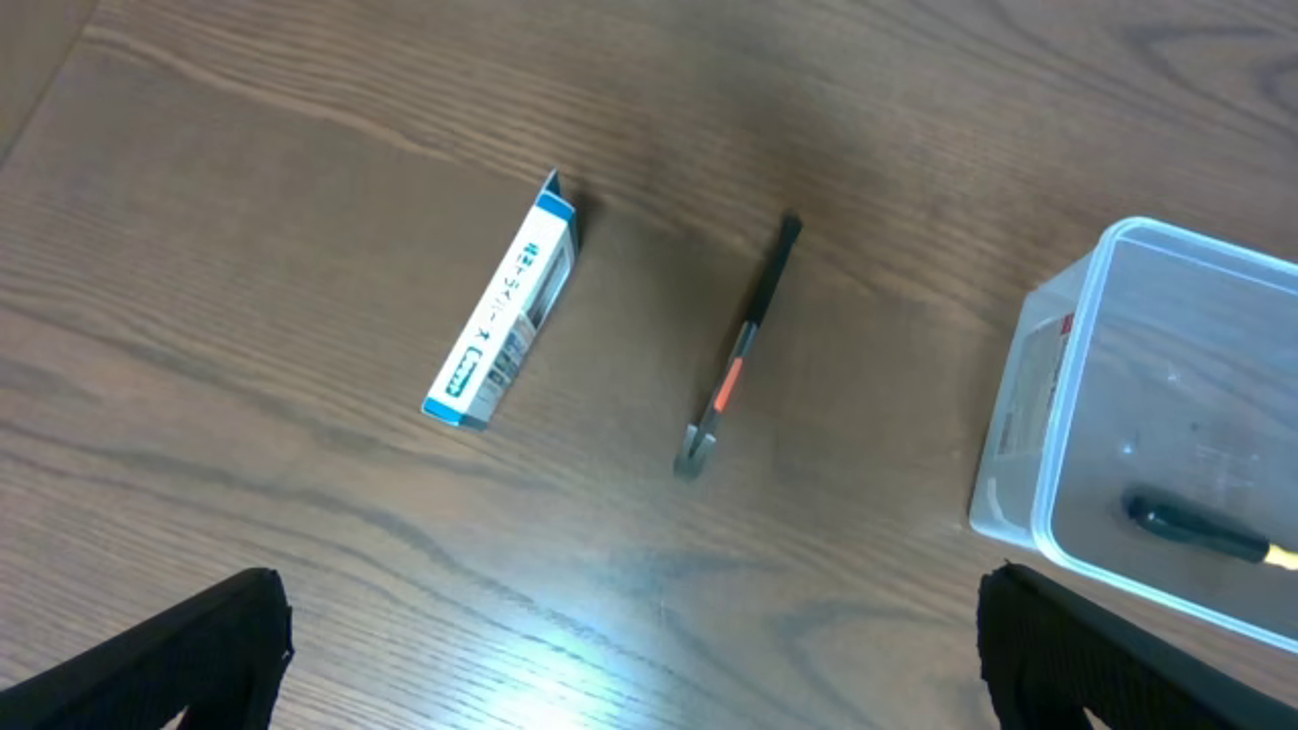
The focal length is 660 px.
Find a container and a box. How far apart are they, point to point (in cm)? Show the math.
Container: pixel (1146, 402), depth: about 41.5 cm
Box: pixel (489, 353), depth: about 34.3 cm
Gap in the image plane: about 40.0 cm
Depth gap = 41.5 - 34.3 = 7.2 cm
Distance = sqrt(gap in the image plane^2 + depth gap^2) = sqrt(40.0^2 + 7.2^2) = 40.6 cm
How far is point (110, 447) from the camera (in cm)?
40.8
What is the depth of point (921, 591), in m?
0.395
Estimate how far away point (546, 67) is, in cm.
46.2
